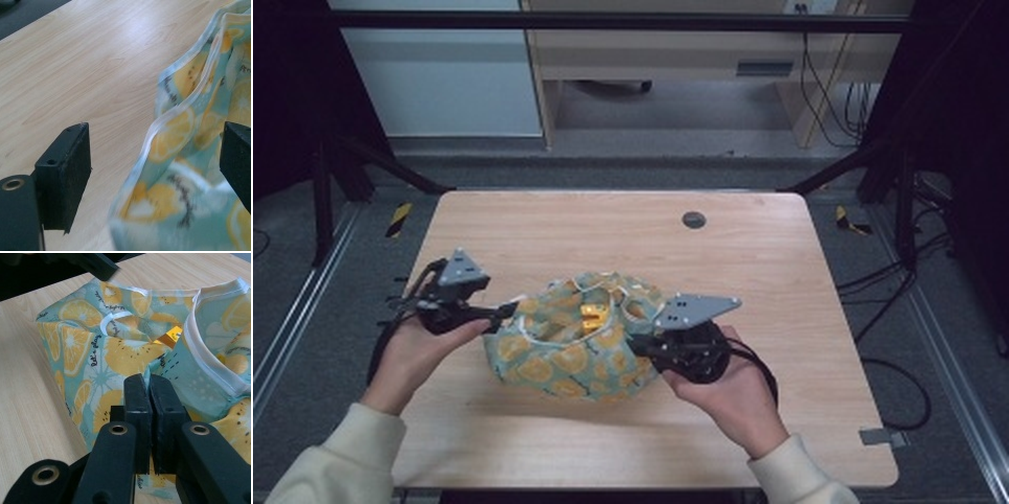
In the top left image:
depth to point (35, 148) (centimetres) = 25.9
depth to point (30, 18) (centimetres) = 141.4
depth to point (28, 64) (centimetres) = 33.4
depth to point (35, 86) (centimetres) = 30.9
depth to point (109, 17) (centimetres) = 36.3
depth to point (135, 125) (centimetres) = 25.4
